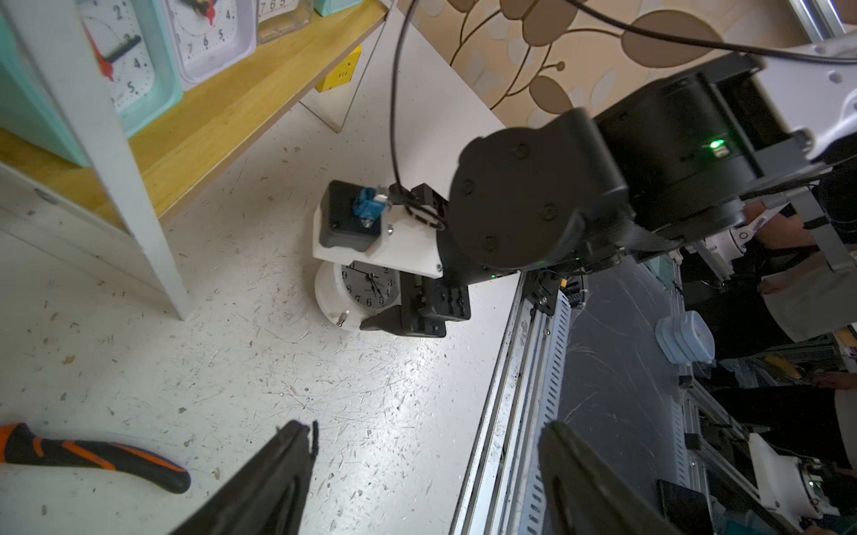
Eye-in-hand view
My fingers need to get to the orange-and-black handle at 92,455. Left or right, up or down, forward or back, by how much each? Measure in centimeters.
22.2 centimeters left, 10.6 centimeters down and 6.1 centimeters forward.
